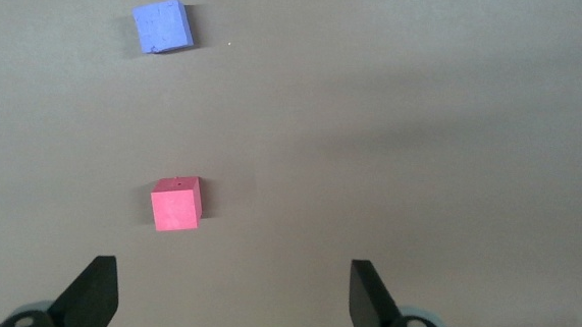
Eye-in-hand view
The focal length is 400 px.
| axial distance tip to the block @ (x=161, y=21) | 14.3 in |
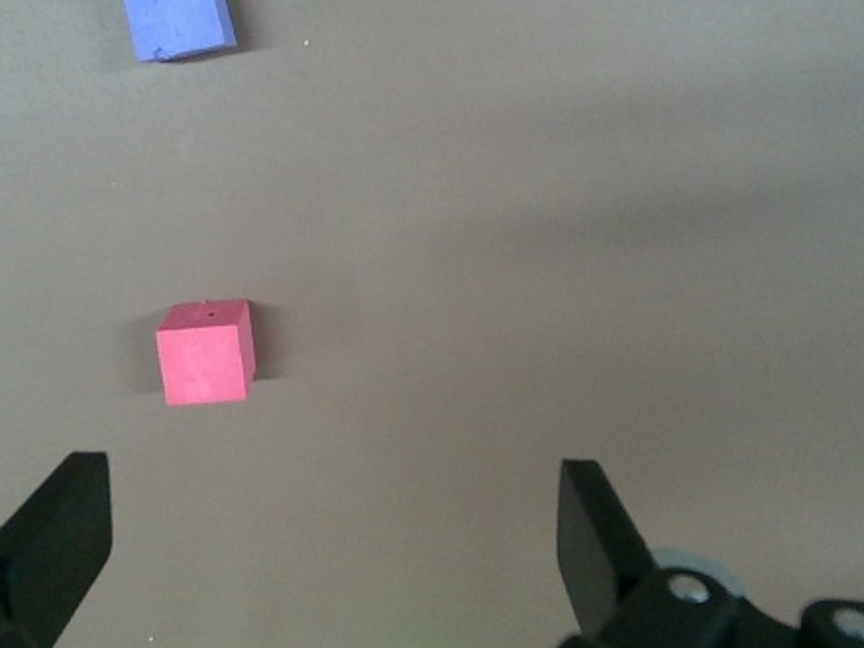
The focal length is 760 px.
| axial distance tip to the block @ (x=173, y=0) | 14.2 in |
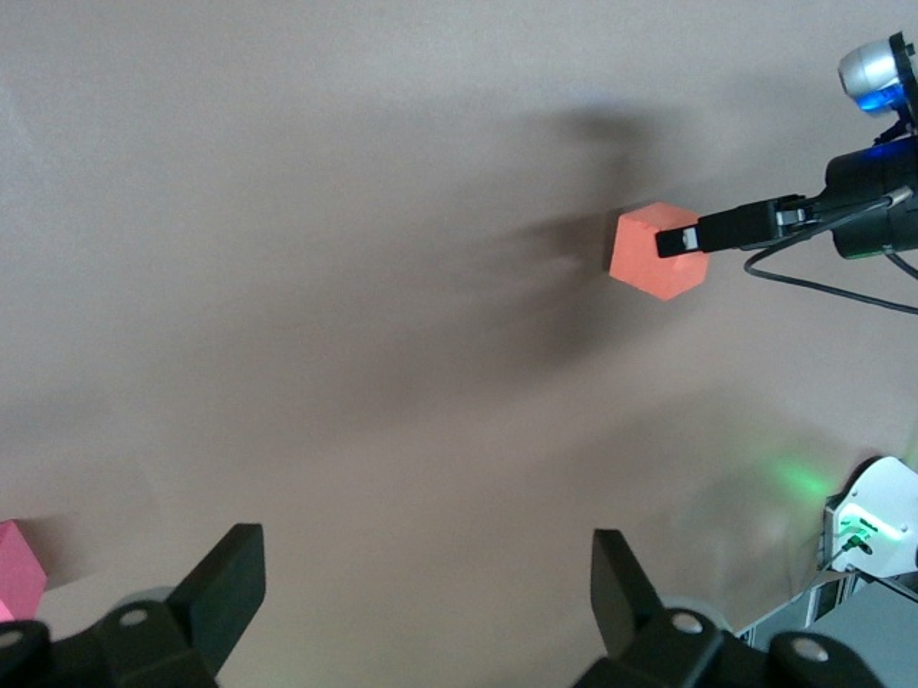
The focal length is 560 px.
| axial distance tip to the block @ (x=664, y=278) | 12.7 in |
